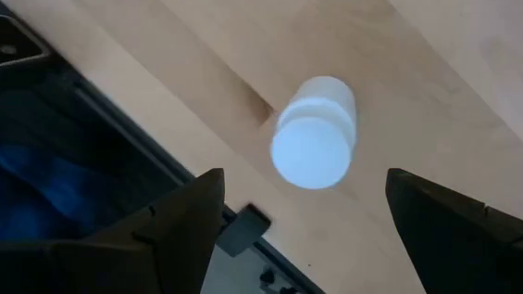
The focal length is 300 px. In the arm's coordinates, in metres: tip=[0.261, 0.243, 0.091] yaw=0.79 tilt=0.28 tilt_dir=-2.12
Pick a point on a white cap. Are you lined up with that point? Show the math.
White cap: pixel (314, 140)
Going straight down, the gripper lands at: (315, 145)
Offset right in the picture ≈ -0.001 m
Offset up in the picture ≈ 0.002 m
Picture right, in the arm's axes = (cos(yaw), sin(yaw)) = (cos(0.79), sin(0.79)) = (0.704, 0.710)
Picture up, in the arm's axes = (-sin(yaw), cos(yaw)) = (-0.710, 0.704)
Move = offset right × picture right + offset up × picture up = -0.001 × (0.704, 0.710) + 0.002 × (-0.710, 0.704) = (-0.002, 0.001) m
Target = tip + move = (0.261, 0.243) + (-0.002, 0.001) = (0.259, 0.244) m
Length of the move = √((-0.002)² + 0.001²) = 0.002 m
Lined up (within 0.02 m)? 0.002 < 0.02, so yes
